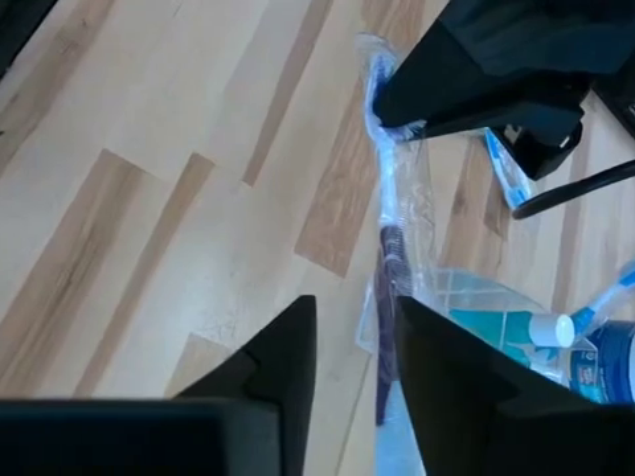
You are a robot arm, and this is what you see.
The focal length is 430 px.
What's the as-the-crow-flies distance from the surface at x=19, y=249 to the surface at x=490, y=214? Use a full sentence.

The surface at x=490, y=214 lies at a distance from the surface at x=19, y=249 of about 15 inches.

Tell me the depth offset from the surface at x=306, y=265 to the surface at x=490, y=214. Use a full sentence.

Behind the surface at x=306, y=265, at a greater camera distance, sits the surface at x=490, y=214, by 5 inches.

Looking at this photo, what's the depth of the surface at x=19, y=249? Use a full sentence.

The surface at x=19, y=249 lies at roughly 8 inches from the camera.

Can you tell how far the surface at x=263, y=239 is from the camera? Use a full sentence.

The surface at x=263, y=239 is at a depth of 11 inches.

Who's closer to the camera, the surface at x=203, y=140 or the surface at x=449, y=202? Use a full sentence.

The nearer to the camera, of the surface at x=203, y=140 and the surface at x=449, y=202, is the surface at x=203, y=140.

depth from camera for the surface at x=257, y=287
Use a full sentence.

The estimated depth of the surface at x=257, y=287 from the camera is 11 inches.

